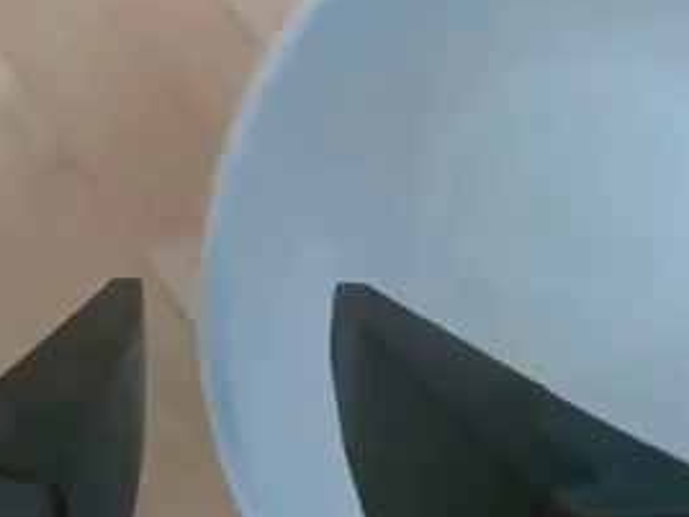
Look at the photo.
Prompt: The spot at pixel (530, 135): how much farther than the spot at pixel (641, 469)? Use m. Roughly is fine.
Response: ~0.11 m

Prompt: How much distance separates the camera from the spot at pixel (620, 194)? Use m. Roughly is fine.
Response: ~0.19 m

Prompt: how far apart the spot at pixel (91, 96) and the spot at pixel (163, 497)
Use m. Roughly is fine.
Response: ~0.10 m

